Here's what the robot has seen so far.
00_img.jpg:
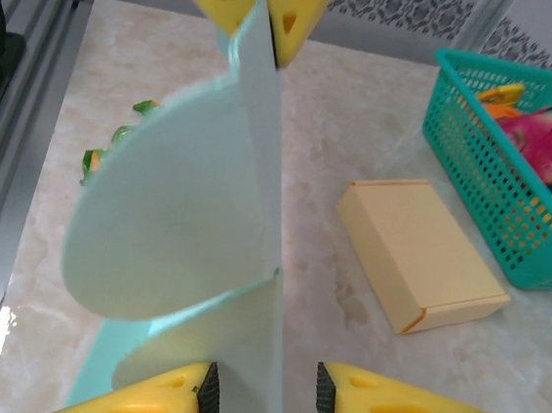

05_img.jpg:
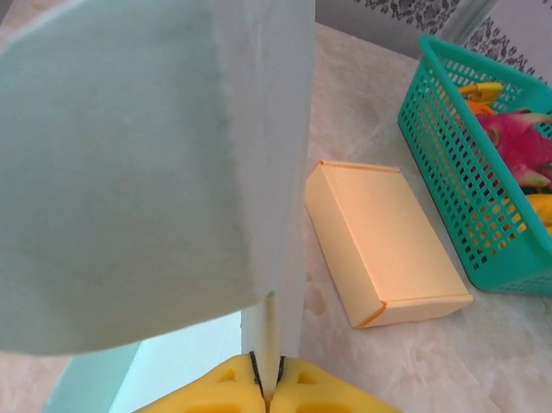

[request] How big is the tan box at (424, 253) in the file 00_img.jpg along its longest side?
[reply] 6.1 in
